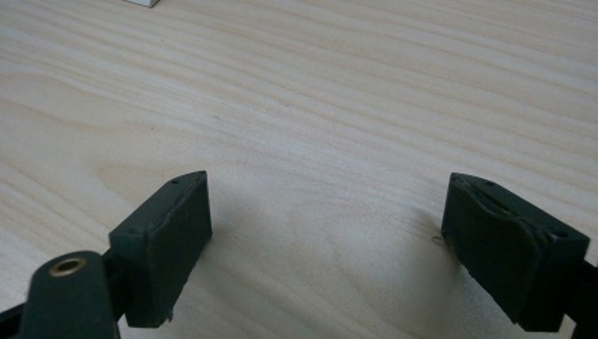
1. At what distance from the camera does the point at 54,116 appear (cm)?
12.7cm
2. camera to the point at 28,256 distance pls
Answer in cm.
10.0cm
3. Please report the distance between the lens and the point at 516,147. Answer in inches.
4.7in
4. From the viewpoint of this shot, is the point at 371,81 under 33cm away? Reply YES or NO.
YES
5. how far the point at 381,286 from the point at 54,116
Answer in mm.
145mm
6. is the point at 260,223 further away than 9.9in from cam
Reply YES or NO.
NO
